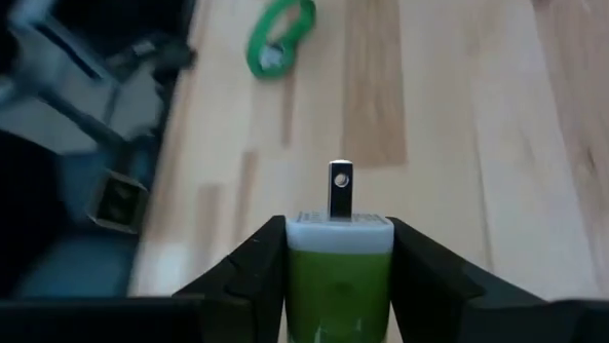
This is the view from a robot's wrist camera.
### I want the depth gap: how far behind the green plug adapter @ <336, 287> is the point at <208, 118> in millimetres? Digits only.
236

### I want the depth gap: how far behind the point at <383, 118> is the point at <131, 154> in millimetres? Digits only.
68

### I want the depth gap: how far behind the point at <542, 257> is the point at <381, 47> in millimetres? Digits only.
91

### I want the depth gap: how far behind the point at <316, 278> is the point at <504, 49> in millimetres? Digits only.
140

### How far do you reckon the point at <316, 278> is from the green plug adapter @ <336, 287> in millimetres? Digits only.
5

